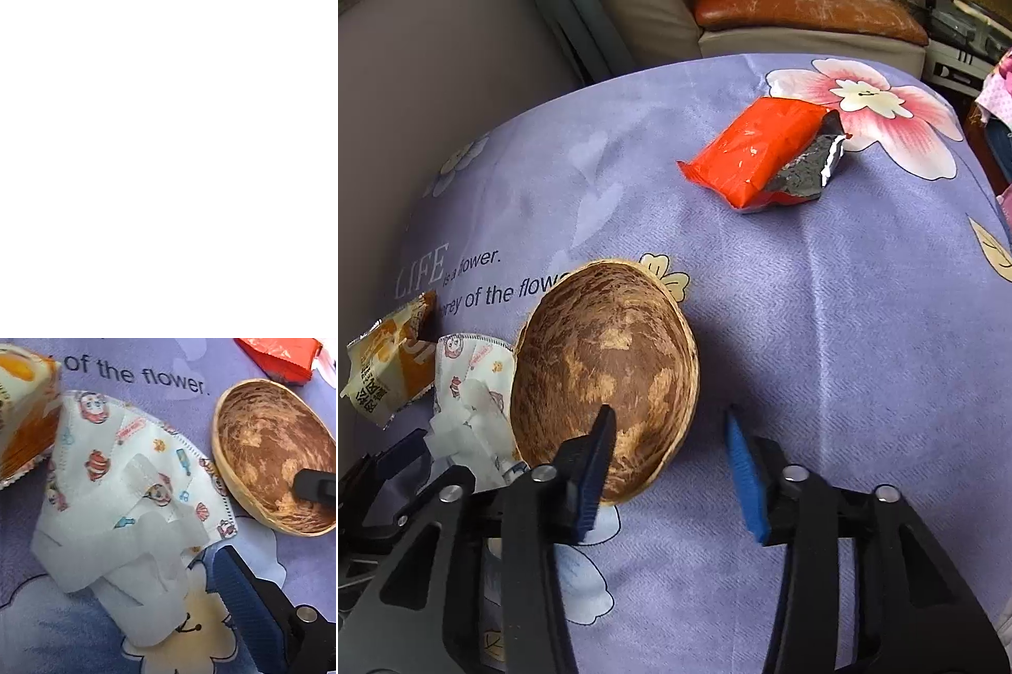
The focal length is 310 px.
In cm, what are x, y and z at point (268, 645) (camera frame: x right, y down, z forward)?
(3.1, 4.0, 8.0)

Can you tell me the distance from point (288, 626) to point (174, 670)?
6.9 centimetres

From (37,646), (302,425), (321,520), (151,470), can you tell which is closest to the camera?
(37,646)

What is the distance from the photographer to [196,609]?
146 mm

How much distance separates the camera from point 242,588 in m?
0.10

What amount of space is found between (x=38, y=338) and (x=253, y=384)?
137mm

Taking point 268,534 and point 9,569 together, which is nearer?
point 9,569

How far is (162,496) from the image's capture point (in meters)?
0.14

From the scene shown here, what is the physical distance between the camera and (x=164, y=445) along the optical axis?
15.8 centimetres

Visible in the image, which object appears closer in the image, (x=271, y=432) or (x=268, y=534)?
(x=268, y=534)

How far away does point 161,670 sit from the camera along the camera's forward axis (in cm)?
12.4

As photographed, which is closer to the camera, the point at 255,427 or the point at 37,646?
the point at 37,646

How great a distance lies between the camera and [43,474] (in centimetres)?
12.5

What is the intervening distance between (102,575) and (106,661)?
0.04 m

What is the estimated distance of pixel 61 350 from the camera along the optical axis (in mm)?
149

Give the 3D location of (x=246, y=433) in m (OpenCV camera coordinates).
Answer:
(0.054, -0.047, 0.201)

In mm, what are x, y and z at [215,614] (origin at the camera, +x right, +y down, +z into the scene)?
(26, 55, 150)

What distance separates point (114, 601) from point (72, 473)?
0.06m

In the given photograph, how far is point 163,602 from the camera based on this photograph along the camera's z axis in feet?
0.42

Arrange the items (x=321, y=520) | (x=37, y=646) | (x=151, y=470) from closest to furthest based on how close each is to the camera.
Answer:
(x=37, y=646), (x=151, y=470), (x=321, y=520)

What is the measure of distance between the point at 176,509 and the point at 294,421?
12.0cm

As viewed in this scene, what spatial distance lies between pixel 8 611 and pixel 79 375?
12.3 cm

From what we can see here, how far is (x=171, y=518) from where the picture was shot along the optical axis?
14.2 centimetres
